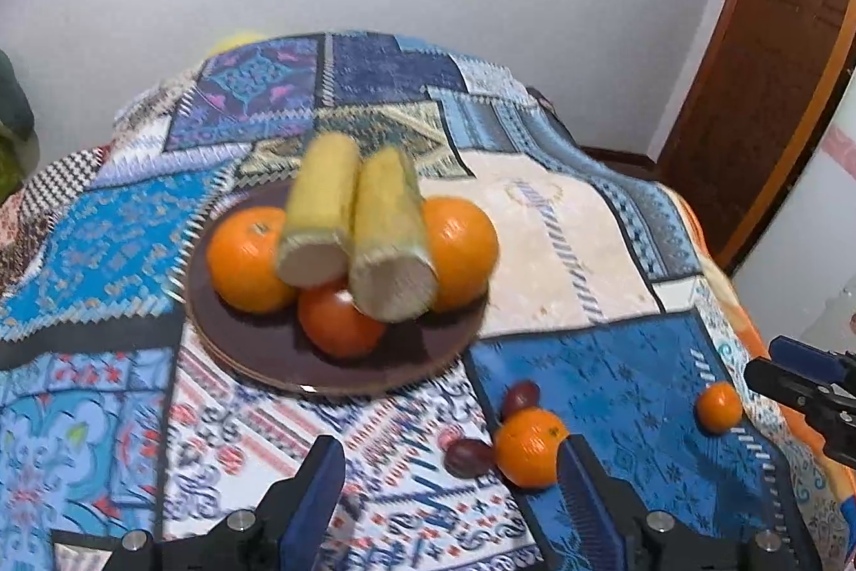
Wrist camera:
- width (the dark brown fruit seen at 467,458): 2.3 centimeters
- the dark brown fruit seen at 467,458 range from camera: 17.5 centimeters
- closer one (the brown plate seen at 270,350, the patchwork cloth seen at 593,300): the brown plate
